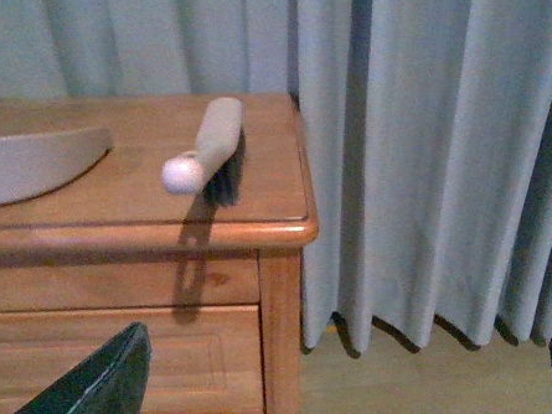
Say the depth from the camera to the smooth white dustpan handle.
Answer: The camera is 34.7 cm from the smooth white dustpan handle.
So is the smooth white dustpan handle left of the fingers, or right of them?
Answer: From what I can see, left.
